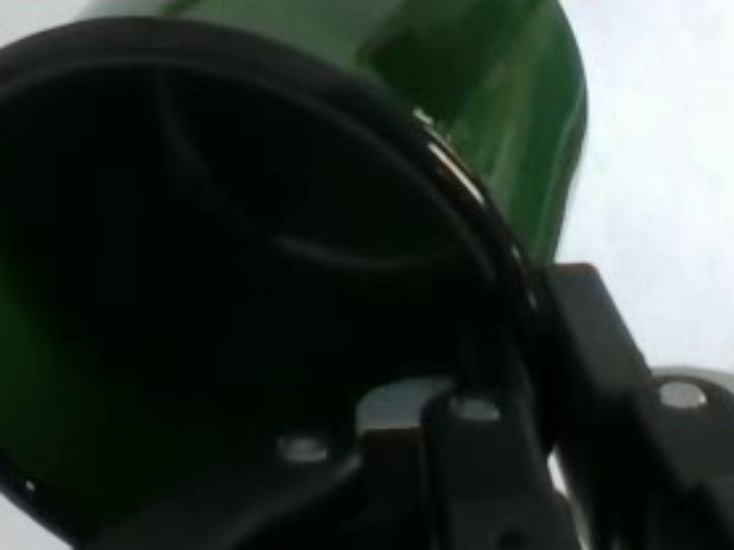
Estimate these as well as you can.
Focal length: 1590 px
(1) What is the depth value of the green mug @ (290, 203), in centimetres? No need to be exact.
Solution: 26 centimetres
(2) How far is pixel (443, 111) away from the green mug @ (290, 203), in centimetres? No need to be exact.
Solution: 7 centimetres
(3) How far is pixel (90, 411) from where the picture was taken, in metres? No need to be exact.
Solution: 0.24 metres
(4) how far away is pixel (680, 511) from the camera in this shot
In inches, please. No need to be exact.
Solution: 5 inches
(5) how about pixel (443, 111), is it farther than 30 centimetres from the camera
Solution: No
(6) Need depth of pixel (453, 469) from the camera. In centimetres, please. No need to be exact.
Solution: 14 centimetres
